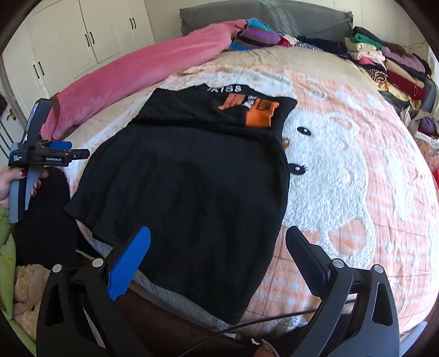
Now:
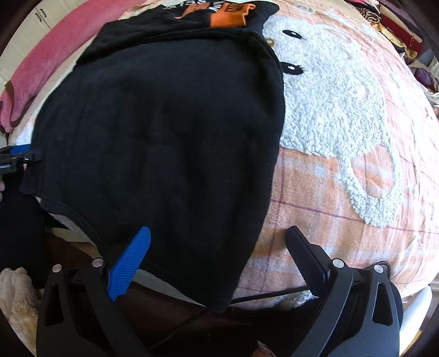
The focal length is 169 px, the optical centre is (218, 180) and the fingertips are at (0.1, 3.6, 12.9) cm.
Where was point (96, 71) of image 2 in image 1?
[155, 141]
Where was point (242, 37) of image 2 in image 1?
[268, 141]
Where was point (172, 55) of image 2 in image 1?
[219, 149]
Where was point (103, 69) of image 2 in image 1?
[161, 141]
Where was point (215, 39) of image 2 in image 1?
[248, 138]
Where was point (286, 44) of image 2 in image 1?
[297, 144]
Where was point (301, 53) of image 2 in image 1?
[307, 152]
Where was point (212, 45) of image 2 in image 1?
[246, 145]
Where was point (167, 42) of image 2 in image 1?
[213, 134]
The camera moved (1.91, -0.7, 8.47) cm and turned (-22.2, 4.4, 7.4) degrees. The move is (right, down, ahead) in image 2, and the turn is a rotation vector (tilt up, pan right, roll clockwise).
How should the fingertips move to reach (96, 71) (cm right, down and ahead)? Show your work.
Match in image 1: (155, 141)
Lens distortion: too large to triangulate
Estimated depth ≈ 16.0 cm
Right of the camera ≈ -17.8 cm
Down from the camera ≈ -16.0 cm
Offset = (right, down, depth) - fingertips = (-17.8, -16.0, 16.0) - (0.1, 3.6, 12.9) = (-17.9, -19.6, 3.1) cm
Would closing now pinch that exact spot? no
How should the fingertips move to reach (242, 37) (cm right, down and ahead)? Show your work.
Match in image 1: (268, 141)
Lens distortion: too large to triangulate
Estimated depth ≈ 13.8 cm
Right of the camera ≈ 2.8 cm
Down from the camera ≈ -16.3 cm
Offset = (right, down, depth) - fingertips = (2.8, -16.3, 13.8) - (0.1, 3.6, 12.9) = (2.7, -19.9, 0.9) cm
Would closing now pinch that exact spot? no
